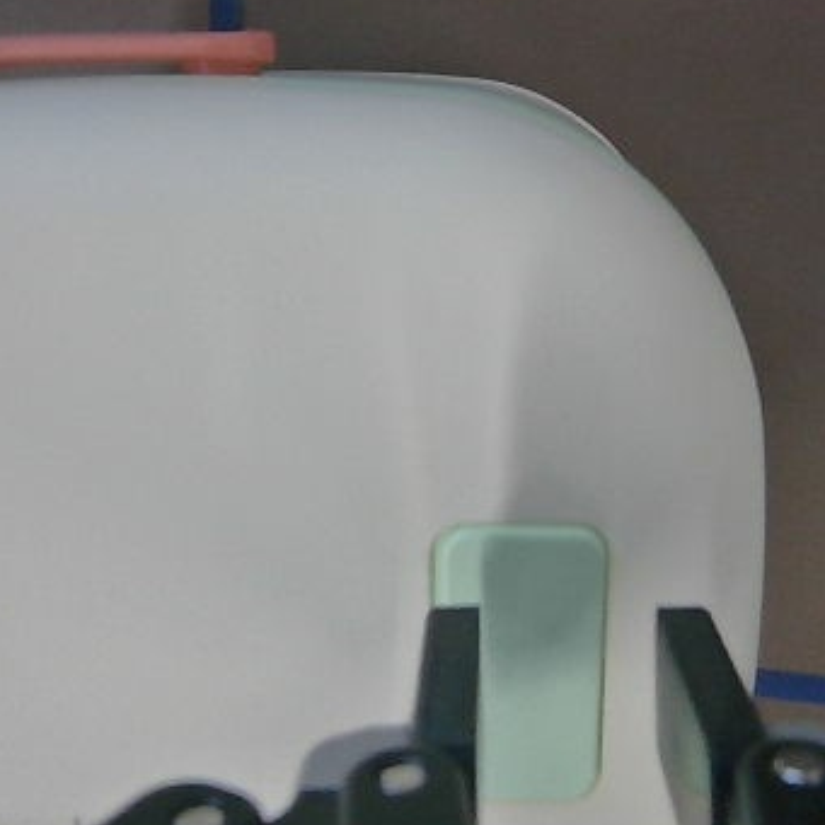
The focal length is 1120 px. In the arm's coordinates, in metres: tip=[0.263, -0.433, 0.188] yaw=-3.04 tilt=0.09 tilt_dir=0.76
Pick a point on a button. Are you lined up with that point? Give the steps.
Button: pixel (521, 661)
Spot straight below the gripper: (569, 669)
Error right in the image ≈ -0.007 m
Error up in the image ≈ 0.001 m
Image right, in the arm's axes = (cos(yaw), sin(yaw)) = (cos(-3.04), sin(-3.04)) = (-0.995, -0.101)
Image up, in the arm's axes = (-sin(yaw), cos(yaw)) = (0.101, -0.995)
Move = error right × image right + error up × image up = -0.007 × (-0.995, -0.101) + 0.001 × (0.101, -0.995) = (0.007, 0.000) m
New position = tip + move = (0.263, -0.433) + (0.007, 0.000) = (0.270, -0.433) m
Distance to move = √(0.007² + 0.000²) = 0.007 m
Lined up (within 0.02 m)? 0.007 < 0.02, so yes
